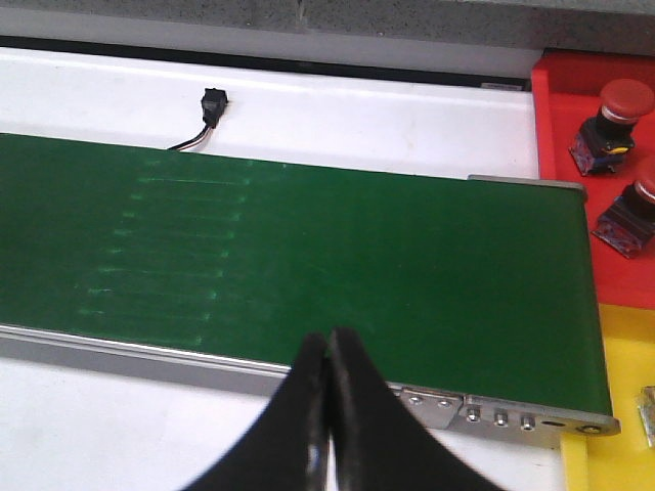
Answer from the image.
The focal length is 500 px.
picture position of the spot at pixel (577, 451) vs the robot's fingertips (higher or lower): lower
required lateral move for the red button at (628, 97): right
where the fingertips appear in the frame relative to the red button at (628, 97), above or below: below
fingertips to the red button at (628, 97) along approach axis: 29.4 cm
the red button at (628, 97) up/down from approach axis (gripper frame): 3.3 cm up
